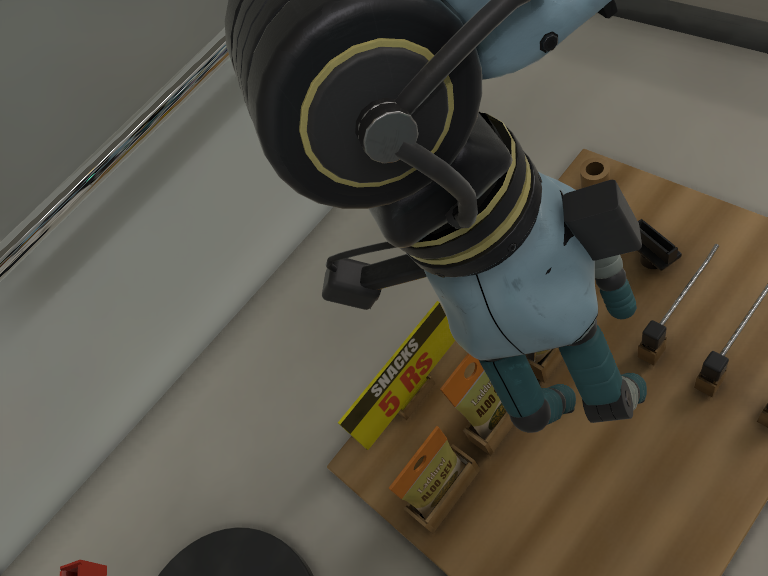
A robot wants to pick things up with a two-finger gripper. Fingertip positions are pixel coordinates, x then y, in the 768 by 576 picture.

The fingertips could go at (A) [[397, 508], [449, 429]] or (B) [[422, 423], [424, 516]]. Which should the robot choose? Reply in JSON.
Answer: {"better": "A", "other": "slips"}

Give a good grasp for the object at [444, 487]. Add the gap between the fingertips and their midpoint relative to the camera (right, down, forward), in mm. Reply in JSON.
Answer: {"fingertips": [[388, 515], [466, 429]], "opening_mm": 86, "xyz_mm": [33, 138, 487]}

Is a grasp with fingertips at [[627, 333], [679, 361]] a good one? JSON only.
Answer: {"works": true}

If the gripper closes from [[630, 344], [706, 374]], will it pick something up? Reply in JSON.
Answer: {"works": false, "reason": "blocked"}

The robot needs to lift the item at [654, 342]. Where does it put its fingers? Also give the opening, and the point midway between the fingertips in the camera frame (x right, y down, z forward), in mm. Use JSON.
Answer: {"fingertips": [[631, 336], [674, 358]], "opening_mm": 38, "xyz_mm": [226, 50, 546]}

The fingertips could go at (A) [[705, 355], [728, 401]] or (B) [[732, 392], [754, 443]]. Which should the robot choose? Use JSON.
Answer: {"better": "A", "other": "misses"}

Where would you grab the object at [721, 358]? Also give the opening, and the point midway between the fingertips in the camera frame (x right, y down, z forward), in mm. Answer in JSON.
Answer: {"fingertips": [[688, 366], [733, 392]], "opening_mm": 37, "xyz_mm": [261, 73, 519]}

